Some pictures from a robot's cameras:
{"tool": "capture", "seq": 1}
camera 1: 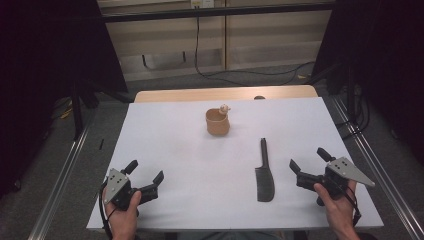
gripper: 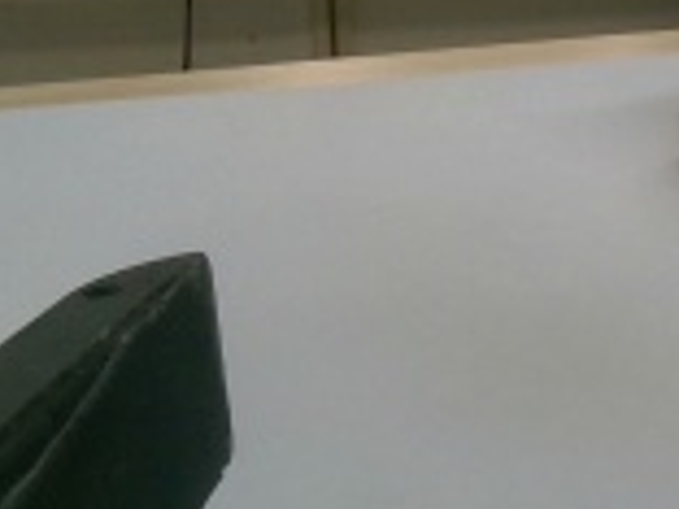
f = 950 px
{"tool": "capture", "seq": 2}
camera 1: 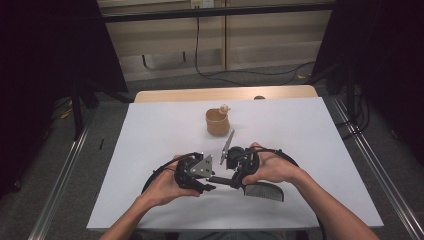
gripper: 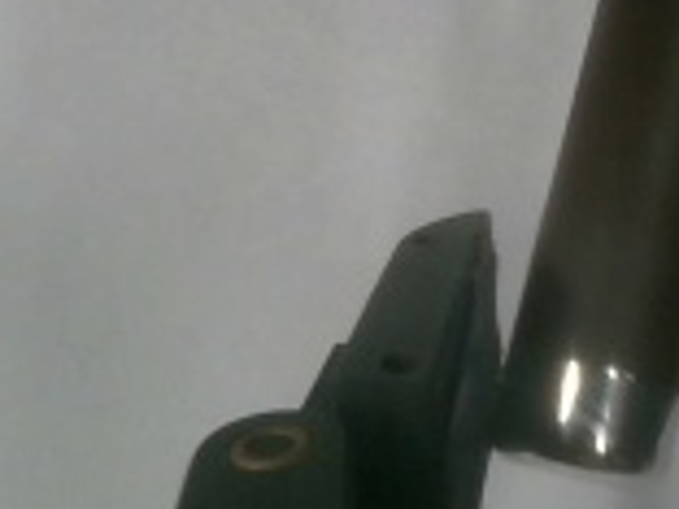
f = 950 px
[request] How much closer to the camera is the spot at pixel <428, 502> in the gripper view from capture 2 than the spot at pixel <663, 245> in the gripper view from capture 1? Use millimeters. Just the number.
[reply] 236
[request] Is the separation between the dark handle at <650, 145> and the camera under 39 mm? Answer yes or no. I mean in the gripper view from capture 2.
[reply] No.
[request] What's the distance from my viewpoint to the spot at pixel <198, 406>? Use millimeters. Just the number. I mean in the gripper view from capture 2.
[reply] 176
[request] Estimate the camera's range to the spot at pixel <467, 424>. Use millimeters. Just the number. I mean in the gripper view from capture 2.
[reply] 78
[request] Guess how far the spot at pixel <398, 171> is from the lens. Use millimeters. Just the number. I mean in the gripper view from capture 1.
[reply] 371
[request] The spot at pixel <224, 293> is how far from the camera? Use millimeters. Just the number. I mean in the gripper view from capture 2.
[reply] 179
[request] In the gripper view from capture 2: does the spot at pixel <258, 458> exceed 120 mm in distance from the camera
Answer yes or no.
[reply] No.
